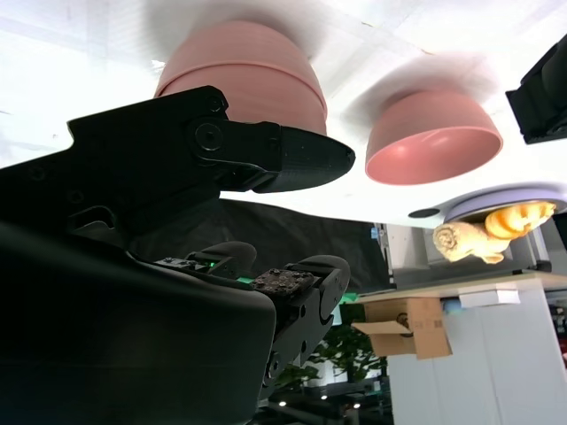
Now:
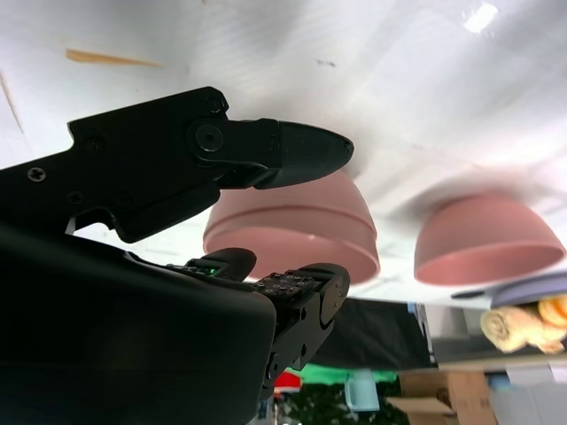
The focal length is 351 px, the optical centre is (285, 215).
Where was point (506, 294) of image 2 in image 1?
[457, 209]
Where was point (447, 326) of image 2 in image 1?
[410, 258]
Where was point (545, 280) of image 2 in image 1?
[491, 194]
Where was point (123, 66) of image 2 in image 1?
out of view
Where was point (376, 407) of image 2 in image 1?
[339, 323]
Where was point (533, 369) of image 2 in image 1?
[482, 293]
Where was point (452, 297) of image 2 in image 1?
[409, 215]
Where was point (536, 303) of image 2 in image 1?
[484, 218]
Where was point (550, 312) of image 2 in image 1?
[494, 225]
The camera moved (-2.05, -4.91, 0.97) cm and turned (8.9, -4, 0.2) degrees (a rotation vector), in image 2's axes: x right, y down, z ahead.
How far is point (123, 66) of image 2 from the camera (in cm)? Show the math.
Match in image 1: out of view, so can't triangulate
Depth: about 18.2 cm
